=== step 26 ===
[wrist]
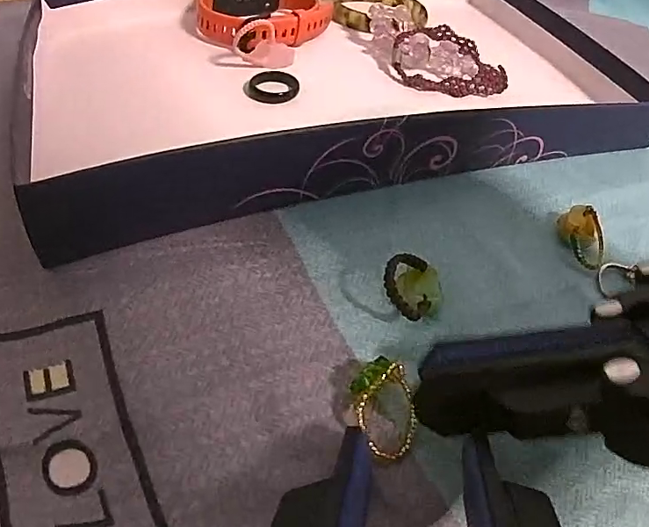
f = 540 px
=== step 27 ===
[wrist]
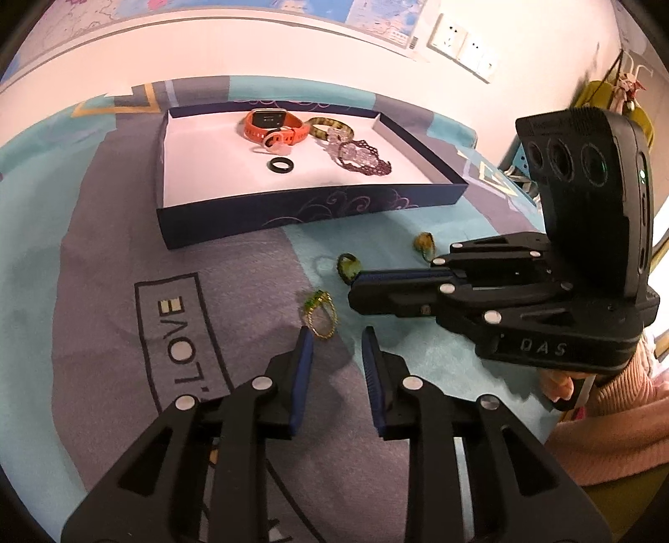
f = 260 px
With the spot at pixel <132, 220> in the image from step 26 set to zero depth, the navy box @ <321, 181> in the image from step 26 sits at 2.4cm.
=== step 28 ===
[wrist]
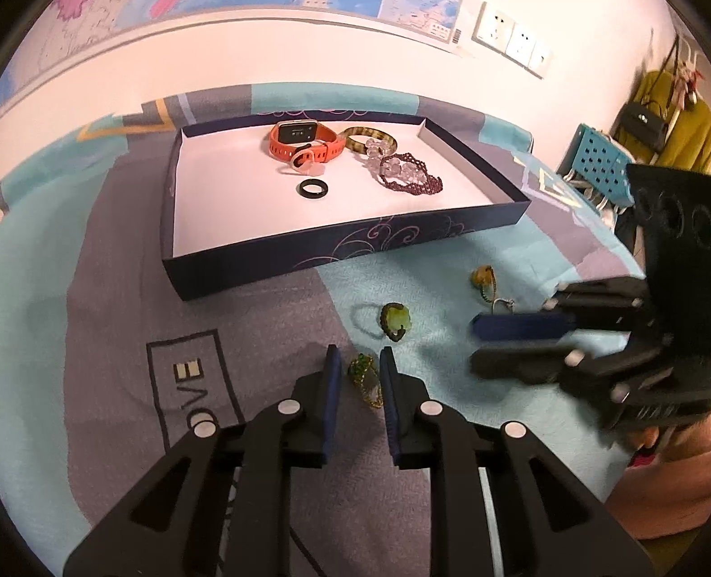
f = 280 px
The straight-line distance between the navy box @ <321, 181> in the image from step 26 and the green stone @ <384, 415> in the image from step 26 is 8.3cm.
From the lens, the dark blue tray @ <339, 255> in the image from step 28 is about 16.1cm away.
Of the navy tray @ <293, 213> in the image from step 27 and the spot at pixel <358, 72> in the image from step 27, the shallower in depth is the navy tray @ <293, 213> in the image from step 27.
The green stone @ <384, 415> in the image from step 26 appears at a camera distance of 13.4cm.
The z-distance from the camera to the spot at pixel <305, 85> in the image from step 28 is 28.5cm.
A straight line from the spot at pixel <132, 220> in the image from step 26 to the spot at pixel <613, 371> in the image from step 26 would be 13.5cm long.
